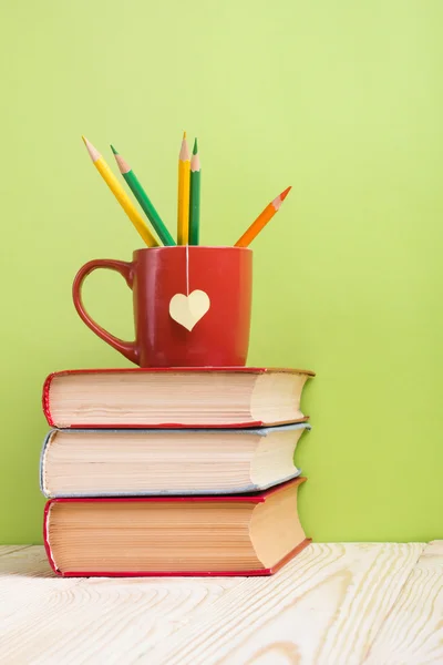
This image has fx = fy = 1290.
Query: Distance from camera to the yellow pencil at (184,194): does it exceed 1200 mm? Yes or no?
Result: no
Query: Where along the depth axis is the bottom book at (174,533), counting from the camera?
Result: roughly 891 mm
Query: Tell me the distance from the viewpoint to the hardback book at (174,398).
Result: roughly 891 mm
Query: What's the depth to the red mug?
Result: roughly 917 mm
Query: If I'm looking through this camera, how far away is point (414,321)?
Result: roughly 1024 mm
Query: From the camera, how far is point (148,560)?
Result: roughly 895 mm
